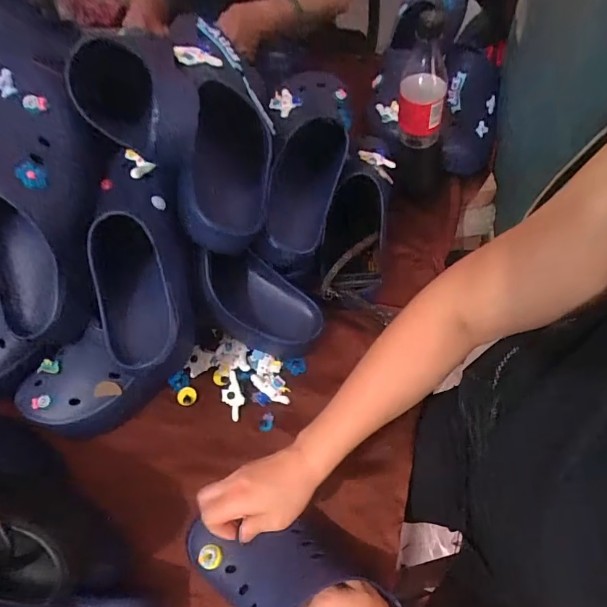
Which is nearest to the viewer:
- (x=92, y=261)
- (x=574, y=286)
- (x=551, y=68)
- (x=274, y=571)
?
(x=574, y=286)

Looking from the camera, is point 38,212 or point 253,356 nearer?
point 38,212

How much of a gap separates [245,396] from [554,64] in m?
0.714

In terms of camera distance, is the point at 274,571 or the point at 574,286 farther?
the point at 274,571

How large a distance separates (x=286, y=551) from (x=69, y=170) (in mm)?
470

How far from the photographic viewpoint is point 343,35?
1261 millimetres

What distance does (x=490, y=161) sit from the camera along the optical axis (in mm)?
753

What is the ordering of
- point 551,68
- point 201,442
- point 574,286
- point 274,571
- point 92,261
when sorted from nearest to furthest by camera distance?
1. point 574,286
2. point 274,571
3. point 92,261
4. point 201,442
5. point 551,68

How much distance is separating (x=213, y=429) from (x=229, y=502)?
7.05 inches

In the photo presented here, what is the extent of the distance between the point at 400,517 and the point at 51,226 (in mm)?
501

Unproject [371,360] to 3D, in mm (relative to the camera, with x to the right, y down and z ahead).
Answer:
(68, 58, 405)

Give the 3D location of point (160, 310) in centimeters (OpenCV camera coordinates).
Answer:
(-15.4, 1.3, 49.6)

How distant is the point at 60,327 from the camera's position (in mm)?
532

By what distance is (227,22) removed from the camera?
0.890 metres

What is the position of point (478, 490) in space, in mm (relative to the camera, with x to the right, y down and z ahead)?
(199, 214, 432)

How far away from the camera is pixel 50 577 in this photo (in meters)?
0.394

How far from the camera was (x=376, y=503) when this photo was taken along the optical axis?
1.536ft

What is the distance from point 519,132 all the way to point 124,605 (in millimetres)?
914

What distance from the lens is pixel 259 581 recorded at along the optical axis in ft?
1.296

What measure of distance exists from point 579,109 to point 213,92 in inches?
24.62

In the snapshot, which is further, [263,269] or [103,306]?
[263,269]

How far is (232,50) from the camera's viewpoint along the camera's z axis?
59.7cm

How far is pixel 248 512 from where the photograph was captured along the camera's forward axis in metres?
0.385
